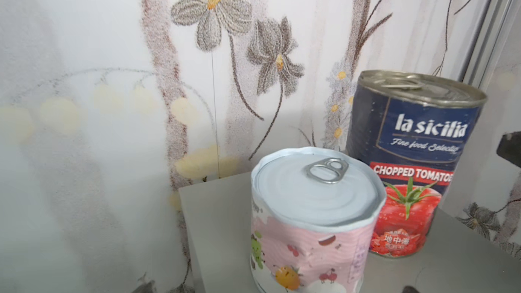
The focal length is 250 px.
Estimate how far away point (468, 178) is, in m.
0.65
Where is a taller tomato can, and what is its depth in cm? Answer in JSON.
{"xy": [415, 113], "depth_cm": 13.7}
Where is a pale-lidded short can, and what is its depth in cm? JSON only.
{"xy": [317, 193], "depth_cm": 13.5}
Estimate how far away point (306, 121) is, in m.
0.42
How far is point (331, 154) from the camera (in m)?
0.17
